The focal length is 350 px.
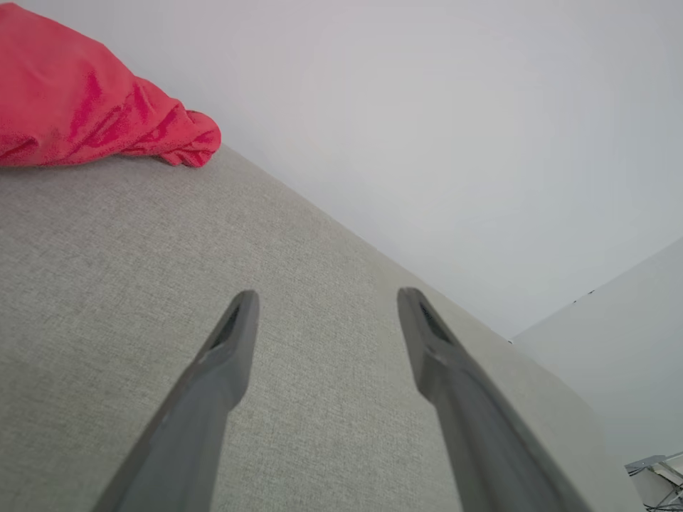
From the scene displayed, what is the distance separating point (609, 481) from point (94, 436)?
22.32 inches

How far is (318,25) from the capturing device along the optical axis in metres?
0.46

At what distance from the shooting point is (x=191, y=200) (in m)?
0.29

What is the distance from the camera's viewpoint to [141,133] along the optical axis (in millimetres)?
259

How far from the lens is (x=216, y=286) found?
25.0cm

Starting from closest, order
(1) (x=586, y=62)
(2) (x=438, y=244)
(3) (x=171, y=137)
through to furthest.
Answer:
(3) (x=171, y=137), (1) (x=586, y=62), (2) (x=438, y=244)

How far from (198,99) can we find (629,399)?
131.2 centimetres

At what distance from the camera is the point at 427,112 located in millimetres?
524

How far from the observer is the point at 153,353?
7.67 inches

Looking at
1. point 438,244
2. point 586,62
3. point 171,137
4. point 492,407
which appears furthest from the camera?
point 438,244

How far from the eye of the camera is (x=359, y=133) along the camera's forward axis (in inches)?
21.55

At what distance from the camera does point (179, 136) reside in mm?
291

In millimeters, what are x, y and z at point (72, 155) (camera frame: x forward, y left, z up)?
(219, 177, 66)

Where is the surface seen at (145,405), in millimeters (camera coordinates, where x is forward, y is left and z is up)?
(177, 101, -78)

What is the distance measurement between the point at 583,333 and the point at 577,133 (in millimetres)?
531

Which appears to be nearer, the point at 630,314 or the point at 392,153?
the point at 392,153

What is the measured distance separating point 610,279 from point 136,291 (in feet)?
2.71

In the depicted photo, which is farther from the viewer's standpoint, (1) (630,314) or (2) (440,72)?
(1) (630,314)

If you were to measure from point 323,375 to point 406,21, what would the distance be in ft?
1.48

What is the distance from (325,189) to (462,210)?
0.802ft

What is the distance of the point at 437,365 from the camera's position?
0.255 feet

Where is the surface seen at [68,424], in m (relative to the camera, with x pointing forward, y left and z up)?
(0.154, 0.126, -0.078)

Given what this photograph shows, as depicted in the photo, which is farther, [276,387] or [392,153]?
[392,153]
